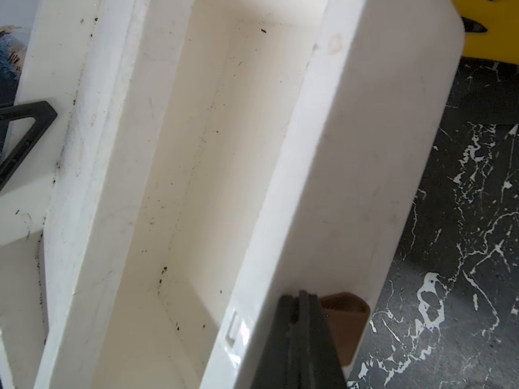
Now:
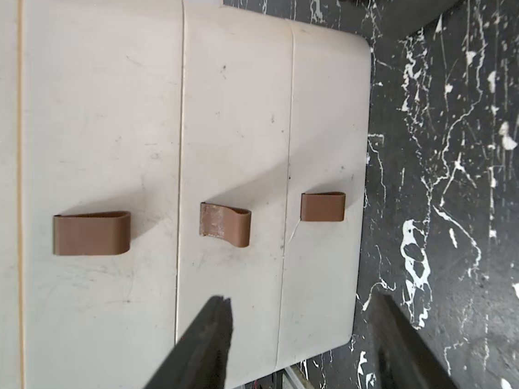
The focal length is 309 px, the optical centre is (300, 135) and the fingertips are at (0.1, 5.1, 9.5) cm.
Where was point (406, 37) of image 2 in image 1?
[478, 123]
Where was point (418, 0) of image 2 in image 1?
[511, 107]
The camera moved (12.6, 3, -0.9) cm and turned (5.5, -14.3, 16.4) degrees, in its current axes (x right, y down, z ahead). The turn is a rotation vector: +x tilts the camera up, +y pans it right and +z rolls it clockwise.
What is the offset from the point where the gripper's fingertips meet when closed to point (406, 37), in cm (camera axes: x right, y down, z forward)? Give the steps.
Match in image 1: (478, 123)
Lens distortion: small
Without the rotation = (478, 123) rotated by (-5.5, 14.3, -16.4) degrees = (588, 81)
Disparity in x = 588 − 406 = 182 px
Pixels from centre = 588 − 300 = 288 px
Depth = (focal length × move right − pixels from centre × move ahead) / disparity = (309 × 12.6 − 288 × (-0.9)) / 182 = (3893.4 − (-259.2)) / 182 = 4152.6 / 182 = 22.8 cm
Right of the camera ≈ 7.9 cm
Down from the camera ≈ -6.8 cm
Offset = (right, down, depth) − fingertips = (7.9, -6.8, 22.8) − (0.1, 5.1, 9.5) = (7.8, -11.9, 13.3) cm
If I closed now, would that point be between the fingertips? no
